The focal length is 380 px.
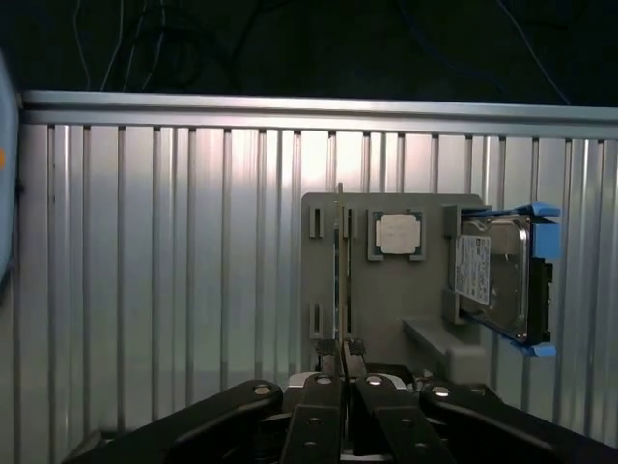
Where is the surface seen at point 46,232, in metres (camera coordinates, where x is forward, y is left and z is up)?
(0.431, 0.299, 0.005)

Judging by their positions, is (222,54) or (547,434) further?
(222,54)

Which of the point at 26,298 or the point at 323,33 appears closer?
the point at 26,298

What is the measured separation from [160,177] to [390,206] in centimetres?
26.4

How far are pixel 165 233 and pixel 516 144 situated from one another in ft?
1.378

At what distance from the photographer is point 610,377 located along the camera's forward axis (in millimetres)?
454

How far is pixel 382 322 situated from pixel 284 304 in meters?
0.114

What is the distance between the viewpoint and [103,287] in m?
0.434

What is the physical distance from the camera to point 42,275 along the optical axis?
43.2cm

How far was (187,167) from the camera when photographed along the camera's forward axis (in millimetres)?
433

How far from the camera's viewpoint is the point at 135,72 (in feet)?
4.095

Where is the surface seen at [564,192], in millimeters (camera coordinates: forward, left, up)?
(448, -306, 52)

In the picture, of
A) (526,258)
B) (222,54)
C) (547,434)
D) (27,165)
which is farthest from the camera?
(222,54)

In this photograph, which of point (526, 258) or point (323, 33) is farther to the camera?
point (323, 33)

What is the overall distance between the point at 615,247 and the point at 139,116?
22.91 inches

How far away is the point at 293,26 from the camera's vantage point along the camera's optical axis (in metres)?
1.244

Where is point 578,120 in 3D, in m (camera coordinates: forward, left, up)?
(0.445, -0.321, 0.138)

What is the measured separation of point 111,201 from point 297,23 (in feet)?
3.495

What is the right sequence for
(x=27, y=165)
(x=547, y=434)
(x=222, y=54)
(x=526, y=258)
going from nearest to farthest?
(x=547, y=434), (x=526, y=258), (x=27, y=165), (x=222, y=54)

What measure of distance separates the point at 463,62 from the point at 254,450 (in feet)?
4.765

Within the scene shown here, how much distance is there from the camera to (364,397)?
0.099 m

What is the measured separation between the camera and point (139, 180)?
17.02 inches

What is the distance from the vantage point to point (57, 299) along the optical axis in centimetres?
43.3
